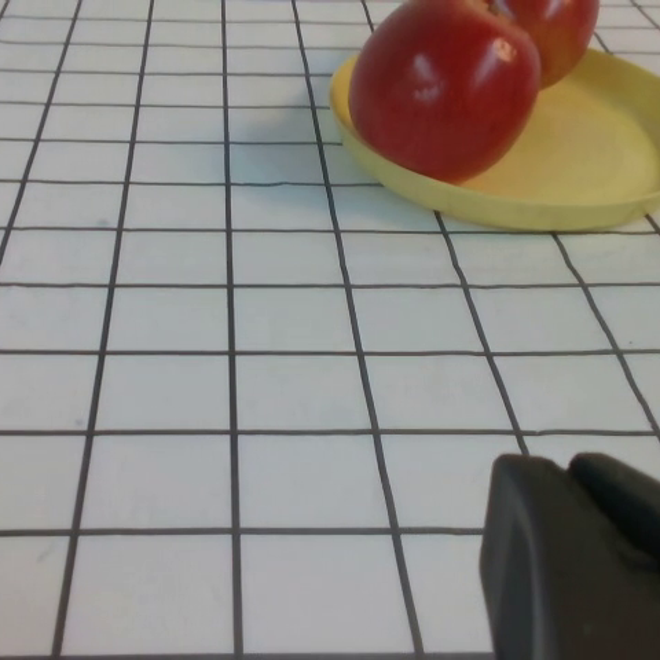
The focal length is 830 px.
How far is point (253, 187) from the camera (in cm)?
39.7
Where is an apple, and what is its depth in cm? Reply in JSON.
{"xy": [444, 88], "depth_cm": 33.9}
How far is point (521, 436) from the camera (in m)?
0.28
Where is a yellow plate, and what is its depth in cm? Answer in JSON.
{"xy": [594, 161], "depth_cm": 40.6}
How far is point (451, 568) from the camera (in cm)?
24.4
